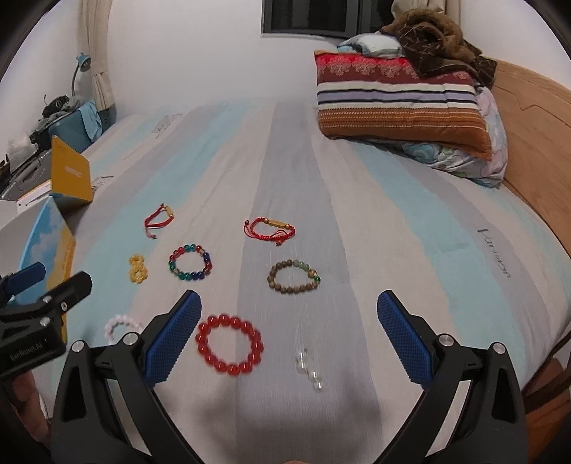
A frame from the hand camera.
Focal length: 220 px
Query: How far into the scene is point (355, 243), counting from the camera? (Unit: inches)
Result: 13.1
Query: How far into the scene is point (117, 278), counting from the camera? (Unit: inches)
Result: 9.7
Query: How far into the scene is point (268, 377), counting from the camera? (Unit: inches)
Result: 7.3
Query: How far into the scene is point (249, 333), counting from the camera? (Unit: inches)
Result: 8.5
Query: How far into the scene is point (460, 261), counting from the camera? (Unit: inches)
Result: 11.9
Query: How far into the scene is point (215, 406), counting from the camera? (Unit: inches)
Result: 6.1
